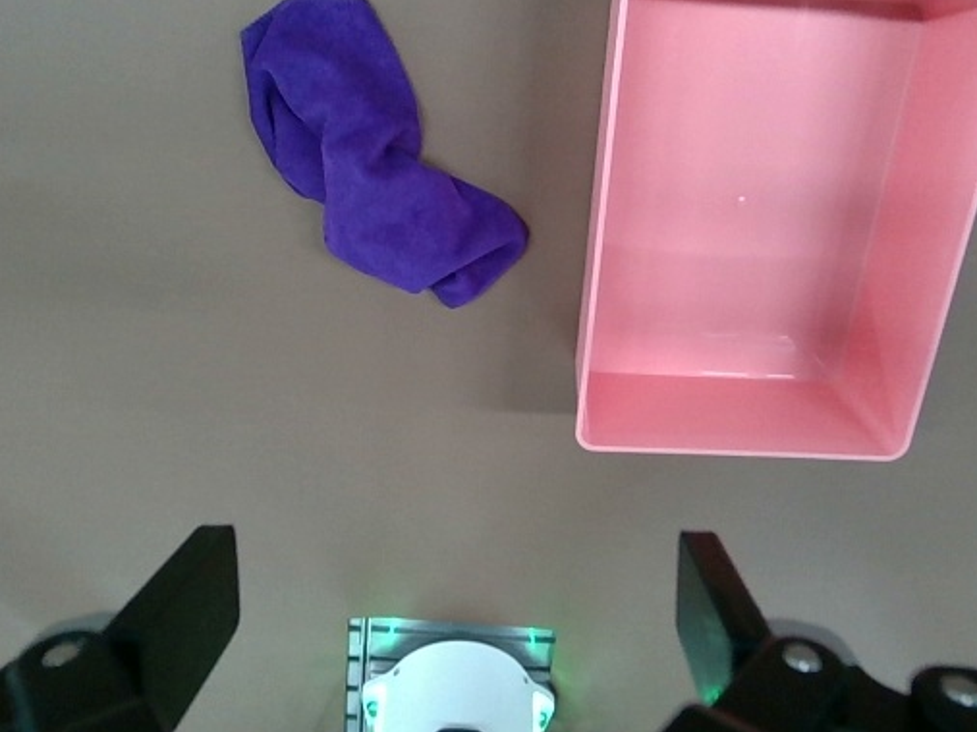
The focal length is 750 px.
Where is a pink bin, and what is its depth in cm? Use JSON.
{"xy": [800, 124], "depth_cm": 54.4}
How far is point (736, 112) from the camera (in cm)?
54.0
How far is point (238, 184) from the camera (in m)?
0.556
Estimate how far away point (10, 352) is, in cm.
59.6
